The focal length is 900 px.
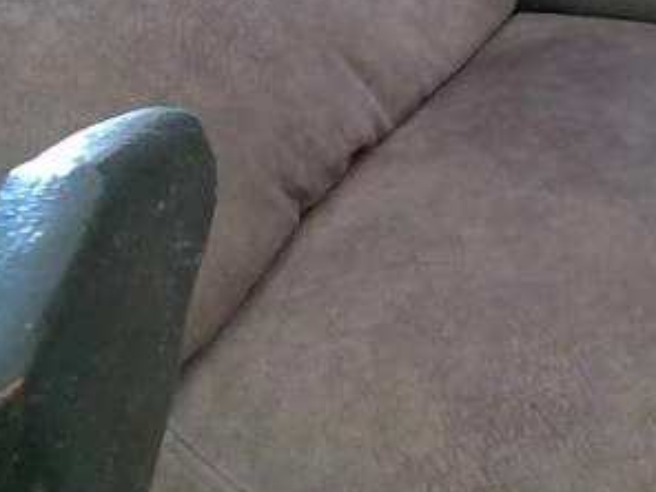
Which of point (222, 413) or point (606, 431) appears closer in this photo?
point (606, 431)

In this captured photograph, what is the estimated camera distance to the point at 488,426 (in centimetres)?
35.6

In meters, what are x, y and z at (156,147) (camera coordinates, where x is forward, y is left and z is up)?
(0.088, 0.017, 0.010)

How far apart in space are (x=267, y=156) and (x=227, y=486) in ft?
0.465

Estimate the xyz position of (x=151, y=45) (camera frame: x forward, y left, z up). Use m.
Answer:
(0.384, 0.076, 0.087)

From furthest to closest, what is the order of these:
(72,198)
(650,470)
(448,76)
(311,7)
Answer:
(448,76)
(311,7)
(650,470)
(72,198)

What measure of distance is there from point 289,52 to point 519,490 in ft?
0.756

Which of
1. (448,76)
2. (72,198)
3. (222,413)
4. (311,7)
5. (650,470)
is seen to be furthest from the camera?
(448,76)

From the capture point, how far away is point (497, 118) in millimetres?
512

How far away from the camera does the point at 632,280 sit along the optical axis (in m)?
0.390

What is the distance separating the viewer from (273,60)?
427mm

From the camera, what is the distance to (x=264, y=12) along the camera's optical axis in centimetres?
43.6

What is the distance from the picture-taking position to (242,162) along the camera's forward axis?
396mm

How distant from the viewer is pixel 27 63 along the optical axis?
350 mm

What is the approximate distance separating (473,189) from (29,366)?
401 mm

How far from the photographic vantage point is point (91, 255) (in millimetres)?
71

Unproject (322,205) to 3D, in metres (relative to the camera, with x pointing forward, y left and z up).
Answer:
(0.456, 0.003, 0.022)

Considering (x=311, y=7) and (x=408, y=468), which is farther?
(x=311, y=7)

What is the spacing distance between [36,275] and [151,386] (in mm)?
22

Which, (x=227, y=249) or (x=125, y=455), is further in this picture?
(x=227, y=249)

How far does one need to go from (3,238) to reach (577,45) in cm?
58.9

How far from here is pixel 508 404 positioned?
14.17 inches

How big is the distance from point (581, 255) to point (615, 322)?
0.041 metres
